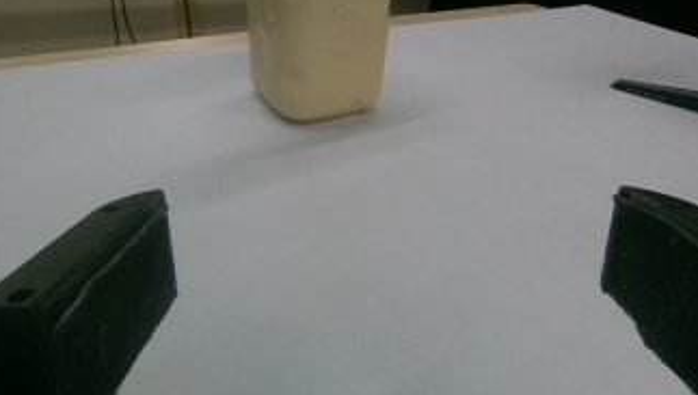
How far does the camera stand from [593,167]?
310mm

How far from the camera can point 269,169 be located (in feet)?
0.919

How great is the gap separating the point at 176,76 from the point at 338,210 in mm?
216

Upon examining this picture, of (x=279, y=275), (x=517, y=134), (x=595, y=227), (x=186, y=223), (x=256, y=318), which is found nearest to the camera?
(x=256, y=318)

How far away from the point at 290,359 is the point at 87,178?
6.56 inches

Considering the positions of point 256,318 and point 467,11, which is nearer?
point 256,318

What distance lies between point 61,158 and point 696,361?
30.6 centimetres

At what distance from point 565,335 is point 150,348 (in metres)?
0.165

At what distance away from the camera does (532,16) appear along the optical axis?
0.617 m

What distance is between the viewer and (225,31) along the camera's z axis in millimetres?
1516

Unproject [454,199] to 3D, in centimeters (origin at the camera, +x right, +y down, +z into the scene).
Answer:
(6.0, 0.1, 26.9)

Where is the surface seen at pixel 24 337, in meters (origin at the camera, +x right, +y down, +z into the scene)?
(-0.040, 0.017, 0.058)

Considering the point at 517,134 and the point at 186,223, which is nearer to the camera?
the point at 186,223

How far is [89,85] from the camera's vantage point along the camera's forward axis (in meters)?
0.358

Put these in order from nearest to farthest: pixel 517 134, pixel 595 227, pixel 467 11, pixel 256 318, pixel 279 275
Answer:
pixel 256 318 < pixel 279 275 < pixel 595 227 < pixel 517 134 < pixel 467 11

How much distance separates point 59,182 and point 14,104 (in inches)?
4.69

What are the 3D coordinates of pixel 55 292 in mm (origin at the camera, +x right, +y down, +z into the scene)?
(-38, 12, 60)

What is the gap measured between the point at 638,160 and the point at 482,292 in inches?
7.39

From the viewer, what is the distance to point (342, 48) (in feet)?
0.988

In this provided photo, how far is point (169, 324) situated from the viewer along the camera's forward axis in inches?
7.35

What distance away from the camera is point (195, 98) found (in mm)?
352

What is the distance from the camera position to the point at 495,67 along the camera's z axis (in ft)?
1.468

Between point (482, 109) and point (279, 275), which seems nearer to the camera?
point (279, 275)
